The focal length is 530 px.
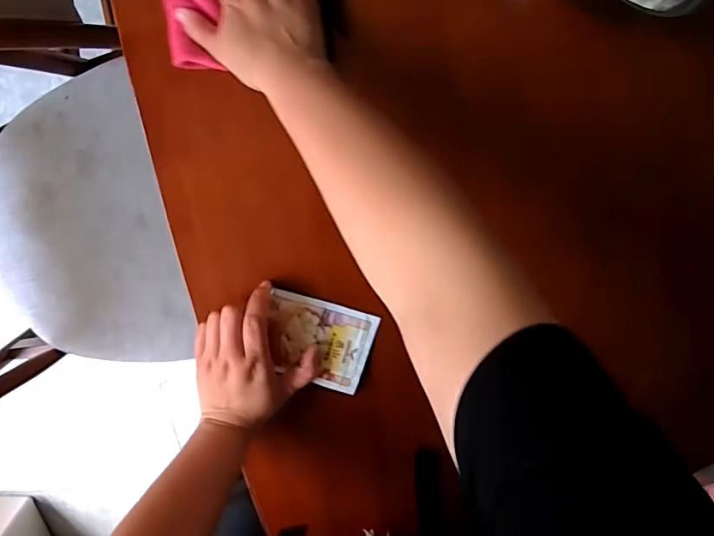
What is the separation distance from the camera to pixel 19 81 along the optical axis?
1084mm

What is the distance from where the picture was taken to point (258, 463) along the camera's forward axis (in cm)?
55.0

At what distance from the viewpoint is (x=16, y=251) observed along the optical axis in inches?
29.46

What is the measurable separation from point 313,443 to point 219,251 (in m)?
0.23

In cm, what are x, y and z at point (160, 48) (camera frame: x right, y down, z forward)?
(-17.7, -21.5, 44.8)

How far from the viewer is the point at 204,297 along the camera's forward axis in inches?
20.29

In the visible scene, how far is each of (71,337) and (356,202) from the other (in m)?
0.65

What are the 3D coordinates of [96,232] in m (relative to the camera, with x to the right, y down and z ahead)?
(-0.397, -0.059, 0.740)

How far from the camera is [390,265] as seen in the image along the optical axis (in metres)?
0.36

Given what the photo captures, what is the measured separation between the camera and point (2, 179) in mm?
714

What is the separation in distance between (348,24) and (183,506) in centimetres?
44.1

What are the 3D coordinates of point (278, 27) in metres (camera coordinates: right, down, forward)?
(-0.059, -0.207, 0.417)

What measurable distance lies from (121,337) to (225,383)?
1.274ft

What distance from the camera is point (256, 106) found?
46.2 centimetres

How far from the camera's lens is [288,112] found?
406mm

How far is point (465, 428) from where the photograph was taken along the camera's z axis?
0.889ft

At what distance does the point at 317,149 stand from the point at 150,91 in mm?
195
